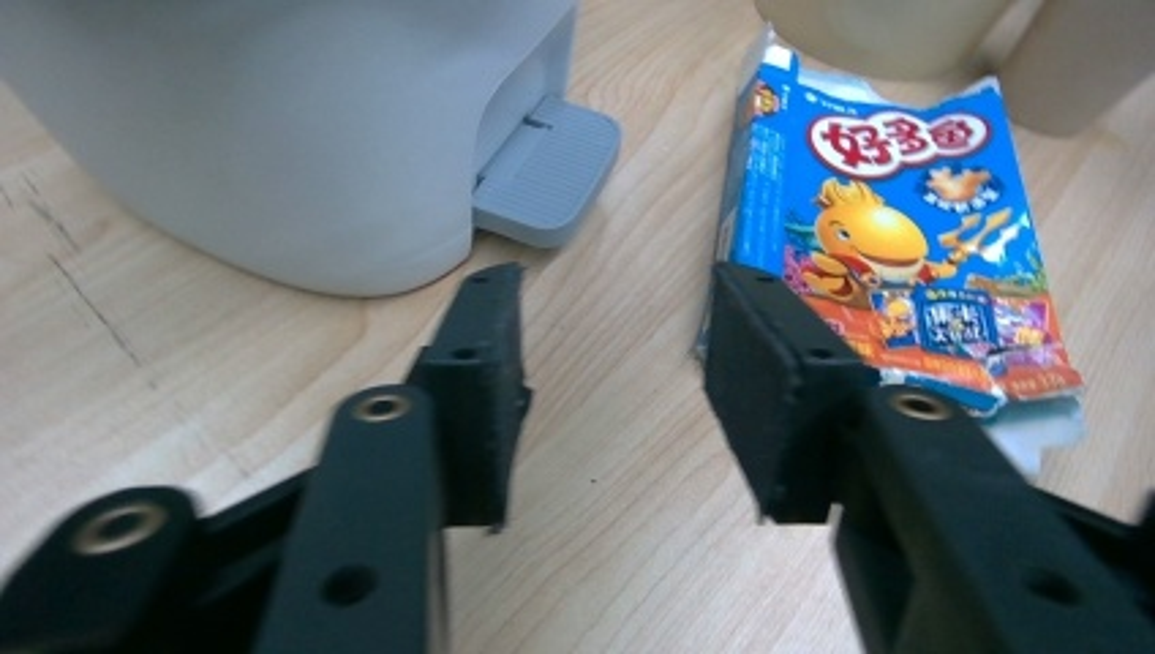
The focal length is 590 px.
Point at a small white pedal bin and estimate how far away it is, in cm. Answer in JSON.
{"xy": [311, 123], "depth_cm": 14.9}
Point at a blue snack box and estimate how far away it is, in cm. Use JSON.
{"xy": [903, 230], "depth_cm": 24.0}
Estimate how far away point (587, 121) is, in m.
0.235
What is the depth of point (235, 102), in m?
0.143
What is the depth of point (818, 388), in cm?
7.8
